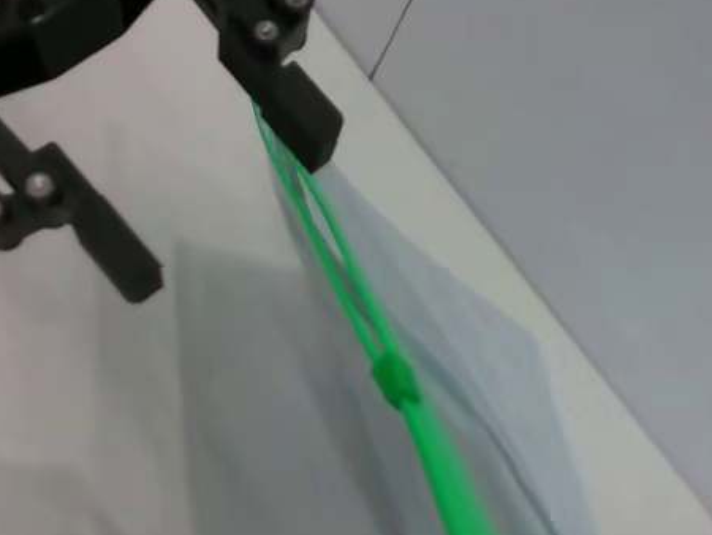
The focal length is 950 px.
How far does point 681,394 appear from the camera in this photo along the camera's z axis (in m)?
0.46

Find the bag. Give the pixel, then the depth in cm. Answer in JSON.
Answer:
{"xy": [475, 369], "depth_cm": 46.1}

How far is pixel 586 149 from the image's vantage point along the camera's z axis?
487 mm

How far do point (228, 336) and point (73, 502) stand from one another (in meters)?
0.11

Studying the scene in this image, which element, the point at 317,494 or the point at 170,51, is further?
the point at 170,51

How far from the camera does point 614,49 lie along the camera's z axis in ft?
1.53

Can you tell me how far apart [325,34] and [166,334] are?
346 mm

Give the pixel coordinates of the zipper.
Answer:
[459, 512]

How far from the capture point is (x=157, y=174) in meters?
0.46

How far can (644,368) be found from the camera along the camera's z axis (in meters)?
0.48

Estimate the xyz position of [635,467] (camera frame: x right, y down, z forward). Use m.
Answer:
(0.132, 0.095, 0.458)

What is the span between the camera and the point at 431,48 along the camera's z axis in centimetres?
57.8

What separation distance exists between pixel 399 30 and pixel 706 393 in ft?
0.95

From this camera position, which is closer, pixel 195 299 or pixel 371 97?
pixel 195 299

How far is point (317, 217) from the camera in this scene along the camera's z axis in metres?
0.49

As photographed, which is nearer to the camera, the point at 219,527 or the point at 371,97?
the point at 219,527

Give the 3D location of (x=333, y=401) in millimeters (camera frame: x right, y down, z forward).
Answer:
(-10, 56, 399)

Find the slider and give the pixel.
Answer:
(391,379)

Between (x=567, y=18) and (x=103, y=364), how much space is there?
289mm

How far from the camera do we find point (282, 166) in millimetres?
514
